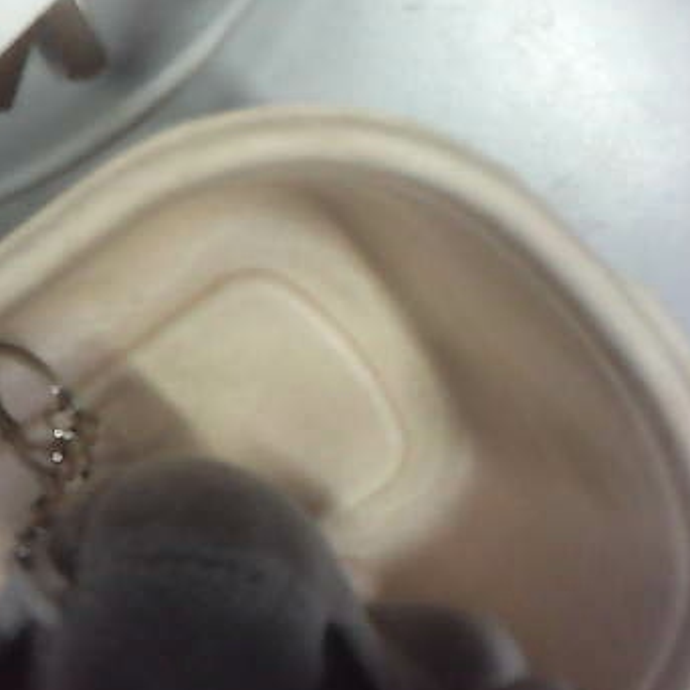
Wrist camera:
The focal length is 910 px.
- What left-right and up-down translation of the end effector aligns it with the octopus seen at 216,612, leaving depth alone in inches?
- Right: 0.2 inches, then up: 0.3 inches
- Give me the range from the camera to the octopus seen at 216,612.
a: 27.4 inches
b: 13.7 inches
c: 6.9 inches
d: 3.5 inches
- d
